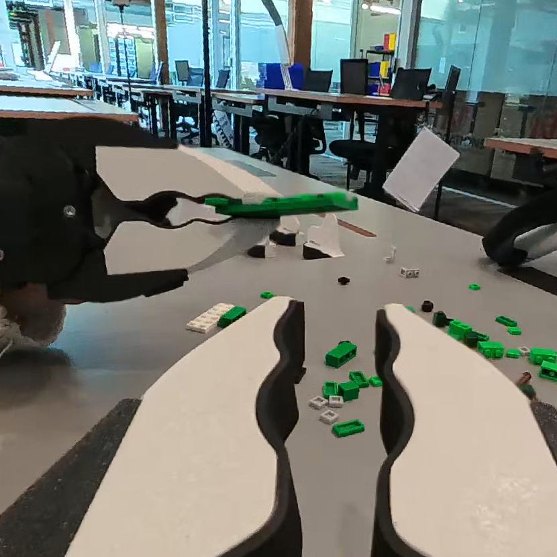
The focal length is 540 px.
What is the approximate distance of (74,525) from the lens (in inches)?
2.80

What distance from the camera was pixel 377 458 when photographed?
25.5 centimetres

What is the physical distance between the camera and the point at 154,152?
0.949 ft

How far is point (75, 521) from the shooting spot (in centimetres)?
7.2

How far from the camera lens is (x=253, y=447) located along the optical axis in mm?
82

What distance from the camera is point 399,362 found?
0.327 feet

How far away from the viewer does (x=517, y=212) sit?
1.769 ft
